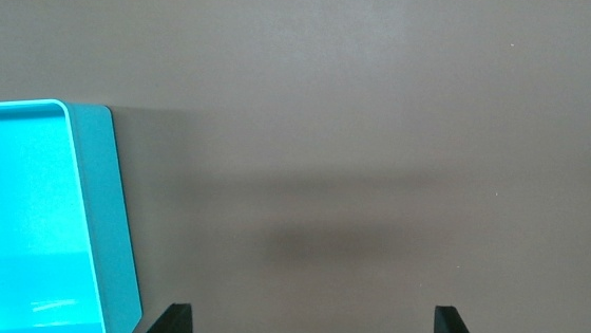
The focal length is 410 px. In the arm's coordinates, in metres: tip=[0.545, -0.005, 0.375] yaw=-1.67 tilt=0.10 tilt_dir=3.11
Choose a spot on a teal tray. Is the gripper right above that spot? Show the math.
Teal tray: pixel (103, 217)
Going straight down, the gripper lands at: (330, 150)
Offset right in the picture ≈ -0.273 m
Offset up in the picture ≈ -0.063 m
Picture right, in the arm's axes = (cos(yaw), sin(yaw)) = (cos(-1.67), sin(-1.67)) = (-0.099, -0.995)
Picture up, in the arm's axes = (-sin(yaw), cos(yaw)) = (0.995, -0.099)
Move = offset right · picture right + offset up · picture up = -0.273 · (-0.099, -0.995) + (-0.063) · (0.995, -0.099) = (-0.036, 0.278) m
New position = tip + move = (0.545, -0.005) + (-0.036, 0.278) = (0.509, 0.273) m
Length of the move = √((-0.036)² + 0.278²) = 0.280 m
Lined up (within 0.02 m)? 0.280 ≥ 0.02, so no
